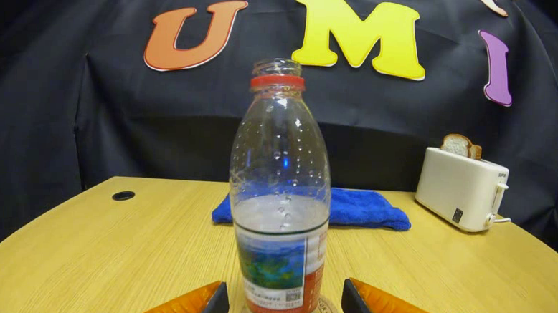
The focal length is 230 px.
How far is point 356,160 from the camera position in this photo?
462 millimetres

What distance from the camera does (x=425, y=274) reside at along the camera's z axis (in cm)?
18.1

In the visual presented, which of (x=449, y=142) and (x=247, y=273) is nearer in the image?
(x=247, y=273)

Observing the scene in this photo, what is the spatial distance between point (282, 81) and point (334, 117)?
354mm

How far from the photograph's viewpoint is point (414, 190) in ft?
1.579

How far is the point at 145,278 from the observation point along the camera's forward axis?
0.162 meters

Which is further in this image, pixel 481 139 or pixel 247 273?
pixel 481 139

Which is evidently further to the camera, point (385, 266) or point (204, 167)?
point (204, 167)

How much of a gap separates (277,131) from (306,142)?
0.048 ft

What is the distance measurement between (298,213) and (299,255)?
0.025 meters

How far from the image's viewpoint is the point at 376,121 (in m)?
0.439

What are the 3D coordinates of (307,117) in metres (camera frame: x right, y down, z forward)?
(0.014, -0.022, 0.111)

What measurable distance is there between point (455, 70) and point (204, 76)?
1.955 ft

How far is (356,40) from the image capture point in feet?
1.405

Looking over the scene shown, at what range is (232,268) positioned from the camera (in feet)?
0.660

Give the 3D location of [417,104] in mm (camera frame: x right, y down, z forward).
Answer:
(296, -142, 428)

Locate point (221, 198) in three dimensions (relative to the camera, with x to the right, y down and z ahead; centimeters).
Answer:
(-10.7, 8.4, 40.5)

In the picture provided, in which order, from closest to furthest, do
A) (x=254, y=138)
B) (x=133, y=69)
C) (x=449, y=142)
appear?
(x=254, y=138) < (x=449, y=142) < (x=133, y=69)

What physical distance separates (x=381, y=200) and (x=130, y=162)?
59.6cm

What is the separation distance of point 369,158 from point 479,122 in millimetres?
345

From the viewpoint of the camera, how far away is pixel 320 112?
444 mm

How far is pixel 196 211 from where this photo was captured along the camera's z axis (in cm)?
33.6

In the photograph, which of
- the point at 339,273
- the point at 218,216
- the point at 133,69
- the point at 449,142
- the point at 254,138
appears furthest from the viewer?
the point at 133,69
